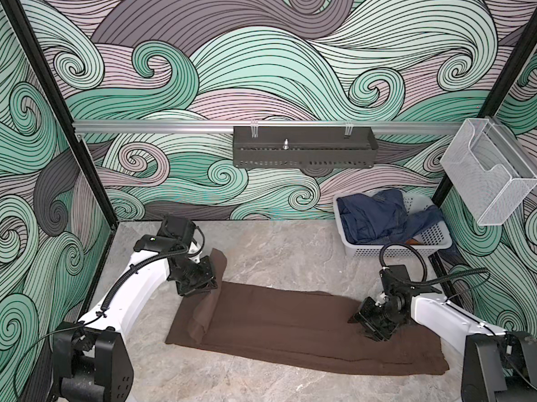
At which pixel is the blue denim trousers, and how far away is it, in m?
(379, 216), 1.149 m
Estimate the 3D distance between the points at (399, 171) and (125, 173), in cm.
95.4
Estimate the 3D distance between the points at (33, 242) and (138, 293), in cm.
50.2
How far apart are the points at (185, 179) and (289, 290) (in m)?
0.537
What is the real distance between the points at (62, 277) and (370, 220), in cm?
100.0
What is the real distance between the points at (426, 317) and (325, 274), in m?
0.484
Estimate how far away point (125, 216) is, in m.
1.269
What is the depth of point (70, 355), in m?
0.450
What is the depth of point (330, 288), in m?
1.064
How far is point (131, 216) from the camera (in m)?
1.271
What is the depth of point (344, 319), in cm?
96.0
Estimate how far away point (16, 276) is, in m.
0.784
